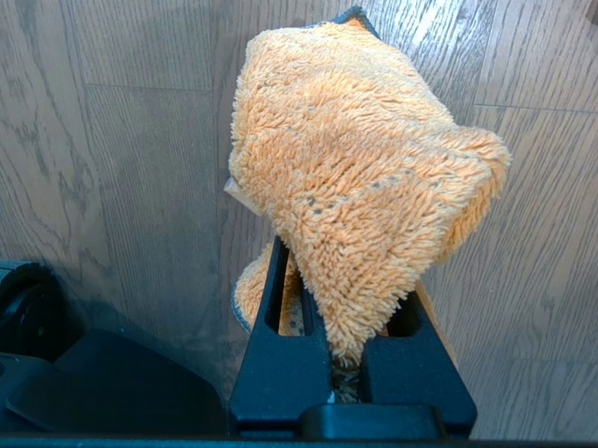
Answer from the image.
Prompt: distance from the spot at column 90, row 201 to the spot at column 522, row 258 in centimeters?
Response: 49.4 cm

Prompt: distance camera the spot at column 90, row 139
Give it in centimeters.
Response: 41.4 cm

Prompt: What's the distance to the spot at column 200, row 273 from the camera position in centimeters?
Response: 47.8 cm

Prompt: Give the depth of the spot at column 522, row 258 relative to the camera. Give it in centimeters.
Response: 45.7 cm

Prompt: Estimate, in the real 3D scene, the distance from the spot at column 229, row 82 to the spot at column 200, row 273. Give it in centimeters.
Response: 22.2 cm

